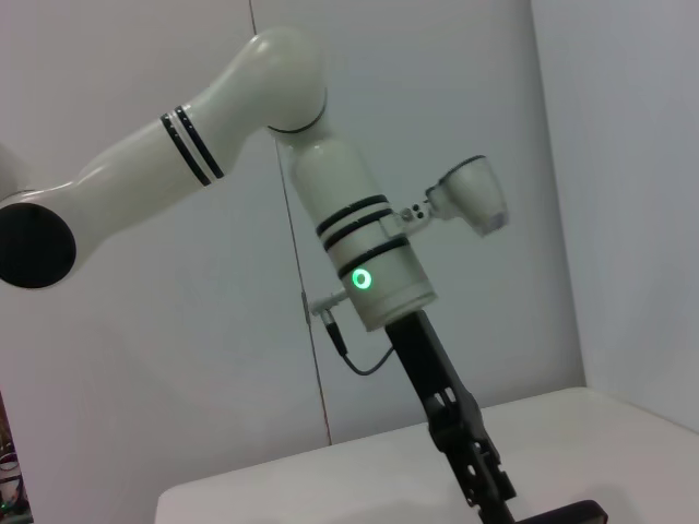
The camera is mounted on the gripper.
> The spot at [346, 338] is how far from the camera?
88.8cm, roughly.
> What distance separates the spot at [601, 173] from the camera?
Its depth is about 79.0cm.
> please estimate depth for the spot at [60, 358]
That's 83.8cm.
